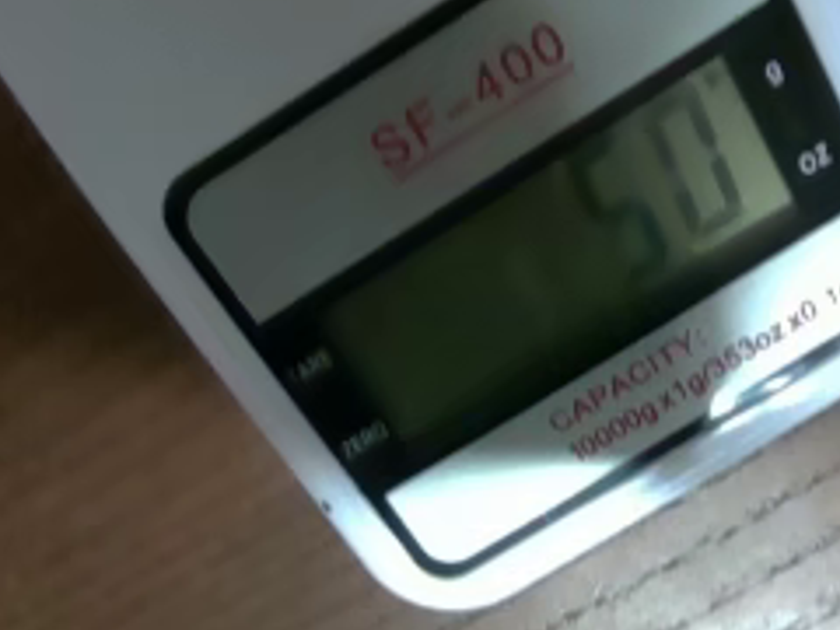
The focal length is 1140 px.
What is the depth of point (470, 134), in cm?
12.1
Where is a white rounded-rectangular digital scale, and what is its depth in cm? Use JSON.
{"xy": [568, 145], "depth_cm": 12.2}
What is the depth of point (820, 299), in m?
0.132
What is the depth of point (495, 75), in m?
0.119
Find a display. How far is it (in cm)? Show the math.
Position in the image: (600, 236)
Edge pixels: (369, 390), (764, 138)
Span in the image = √((764 − 369)² + (390 − 138)²) = 469 px
Real span ≈ 5.2 cm
Depth = focal length × real span ÷ span in the image = 1140 × 5.2 ÷ 469 = 12.6 cm
